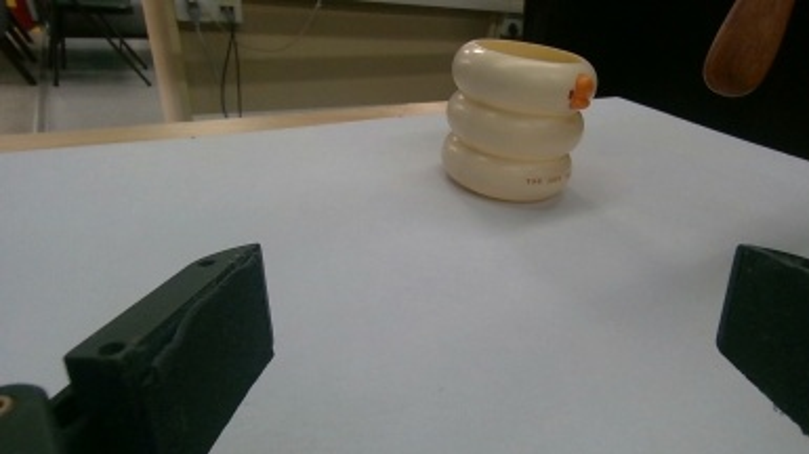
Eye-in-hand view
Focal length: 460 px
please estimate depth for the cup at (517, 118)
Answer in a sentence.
The depth of the cup at (517, 118) is 308 millimeters.
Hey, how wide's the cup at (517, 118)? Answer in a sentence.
The physical width of the cup at (517, 118) comes out to 96 millimeters.
